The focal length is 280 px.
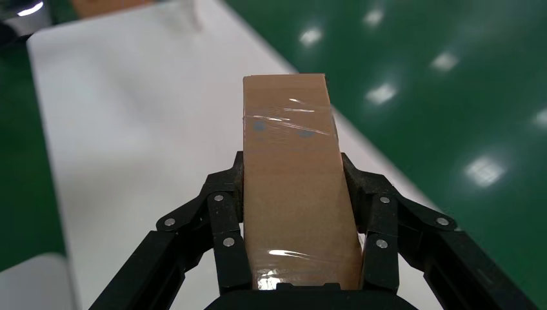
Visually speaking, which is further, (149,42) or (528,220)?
(149,42)

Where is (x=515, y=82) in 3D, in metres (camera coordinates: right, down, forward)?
(0.637, -0.199, 0.740)

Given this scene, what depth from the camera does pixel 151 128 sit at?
66.0cm

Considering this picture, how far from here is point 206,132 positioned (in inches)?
25.65

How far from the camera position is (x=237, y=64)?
0.786 metres

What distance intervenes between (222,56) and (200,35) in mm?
130

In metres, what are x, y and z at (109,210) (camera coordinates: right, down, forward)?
(-0.322, 0.101, 0.542)

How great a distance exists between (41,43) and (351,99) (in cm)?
94.2

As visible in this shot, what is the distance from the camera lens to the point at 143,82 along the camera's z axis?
0.751m

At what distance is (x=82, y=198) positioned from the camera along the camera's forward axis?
21.92 inches

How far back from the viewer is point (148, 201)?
0.552 m

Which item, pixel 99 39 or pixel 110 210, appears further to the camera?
pixel 99 39

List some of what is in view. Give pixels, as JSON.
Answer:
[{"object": "box", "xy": [294, 181]}]

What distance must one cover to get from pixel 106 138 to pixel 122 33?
42.8 centimetres

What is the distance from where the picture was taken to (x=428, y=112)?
27.25 inches

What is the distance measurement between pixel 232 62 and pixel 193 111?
0.199m

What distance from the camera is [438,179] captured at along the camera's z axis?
59.5 centimetres
